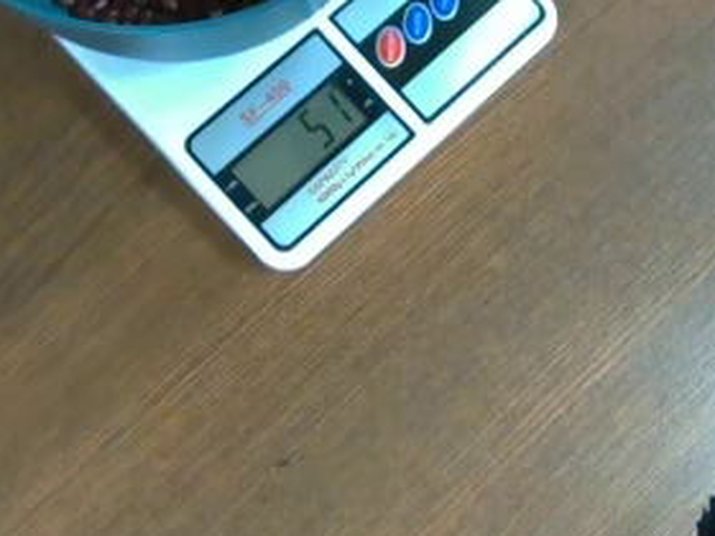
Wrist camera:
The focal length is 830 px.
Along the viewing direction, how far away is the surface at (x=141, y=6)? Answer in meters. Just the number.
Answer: 0.289
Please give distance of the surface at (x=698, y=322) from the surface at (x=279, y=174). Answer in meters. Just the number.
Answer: 0.170
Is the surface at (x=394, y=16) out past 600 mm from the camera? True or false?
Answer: false
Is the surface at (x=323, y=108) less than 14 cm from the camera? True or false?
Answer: false
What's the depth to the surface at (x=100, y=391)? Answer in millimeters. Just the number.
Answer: 305
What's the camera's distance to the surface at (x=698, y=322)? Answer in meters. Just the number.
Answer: 0.323
